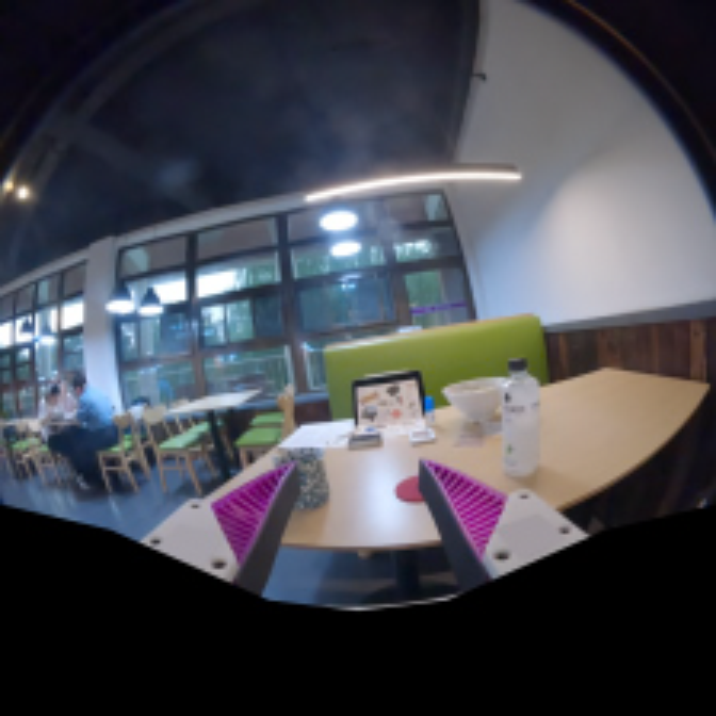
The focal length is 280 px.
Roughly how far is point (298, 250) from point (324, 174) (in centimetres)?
105.6

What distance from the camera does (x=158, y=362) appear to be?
3.036 metres

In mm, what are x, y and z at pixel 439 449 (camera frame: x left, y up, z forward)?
(-178, -207, 584)

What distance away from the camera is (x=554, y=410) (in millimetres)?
621

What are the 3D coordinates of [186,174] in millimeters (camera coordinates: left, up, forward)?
(1869, 1971, 2055)

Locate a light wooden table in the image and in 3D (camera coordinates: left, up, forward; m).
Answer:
[592,423], at (-0.527, -0.152, 0.444)

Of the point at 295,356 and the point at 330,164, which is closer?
the point at 330,164

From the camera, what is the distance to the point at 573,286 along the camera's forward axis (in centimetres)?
126.5

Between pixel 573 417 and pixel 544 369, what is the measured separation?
0.904 meters

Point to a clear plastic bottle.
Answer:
[522,423]

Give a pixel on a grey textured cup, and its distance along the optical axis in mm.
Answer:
[308, 468], 415 mm

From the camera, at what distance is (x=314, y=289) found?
3407 millimetres

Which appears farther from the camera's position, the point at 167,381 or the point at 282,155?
the point at 167,381

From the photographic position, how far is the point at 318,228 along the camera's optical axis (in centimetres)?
335.8

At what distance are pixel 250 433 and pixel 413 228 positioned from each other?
3.059 metres

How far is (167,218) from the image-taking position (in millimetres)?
2705

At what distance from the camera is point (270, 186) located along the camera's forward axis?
9.332 feet

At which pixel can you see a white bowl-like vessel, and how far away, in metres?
(474, 397), 0.660 metres

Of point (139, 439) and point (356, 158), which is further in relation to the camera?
point (356, 158)

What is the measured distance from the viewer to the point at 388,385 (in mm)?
982

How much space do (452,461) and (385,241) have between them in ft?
10.889
